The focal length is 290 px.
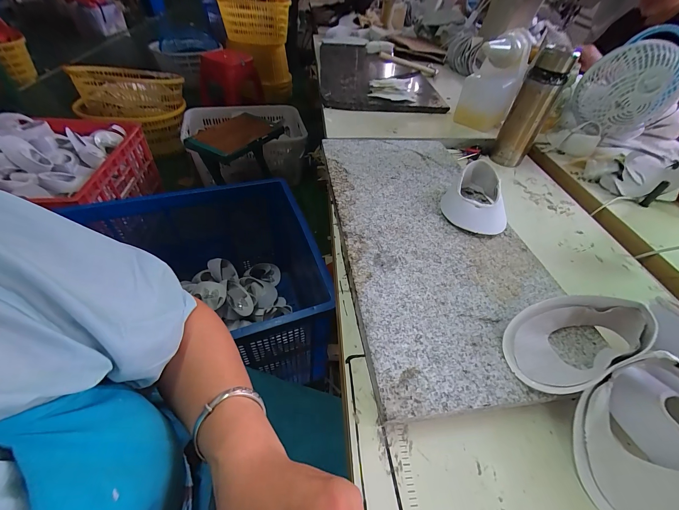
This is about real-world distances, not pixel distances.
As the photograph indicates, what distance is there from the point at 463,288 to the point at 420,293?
2.54 inches

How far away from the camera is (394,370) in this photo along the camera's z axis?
31.4cm

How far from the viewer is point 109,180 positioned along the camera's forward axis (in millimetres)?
1154

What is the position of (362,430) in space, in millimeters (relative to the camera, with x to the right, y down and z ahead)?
(24, 180, 293)

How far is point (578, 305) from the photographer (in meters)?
0.348

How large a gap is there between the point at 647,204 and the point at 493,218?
0.380m

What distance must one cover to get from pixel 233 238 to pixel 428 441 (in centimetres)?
105.7

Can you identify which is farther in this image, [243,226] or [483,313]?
[243,226]

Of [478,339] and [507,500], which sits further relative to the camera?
[478,339]

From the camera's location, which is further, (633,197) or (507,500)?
(633,197)

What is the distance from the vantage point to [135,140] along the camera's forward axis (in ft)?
4.224

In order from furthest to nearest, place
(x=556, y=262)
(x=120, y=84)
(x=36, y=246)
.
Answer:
1. (x=120, y=84)
2. (x=556, y=262)
3. (x=36, y=246)

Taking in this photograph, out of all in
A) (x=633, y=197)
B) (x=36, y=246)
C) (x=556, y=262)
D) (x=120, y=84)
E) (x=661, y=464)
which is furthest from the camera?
(x=120, y=84)

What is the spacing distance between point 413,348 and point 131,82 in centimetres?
190.9

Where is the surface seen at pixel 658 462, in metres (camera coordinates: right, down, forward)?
(0.293, 0.190, 0.264)

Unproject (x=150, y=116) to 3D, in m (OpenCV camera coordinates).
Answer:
(-1.068, -0.778, 1.618)

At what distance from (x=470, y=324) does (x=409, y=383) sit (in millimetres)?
117

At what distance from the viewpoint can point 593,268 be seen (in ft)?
1.594

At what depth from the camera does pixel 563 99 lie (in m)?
0.800

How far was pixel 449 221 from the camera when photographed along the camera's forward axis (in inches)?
19.29

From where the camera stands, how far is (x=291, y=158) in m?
1.615

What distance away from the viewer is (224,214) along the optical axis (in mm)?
1071

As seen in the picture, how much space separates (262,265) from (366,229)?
0.888 m
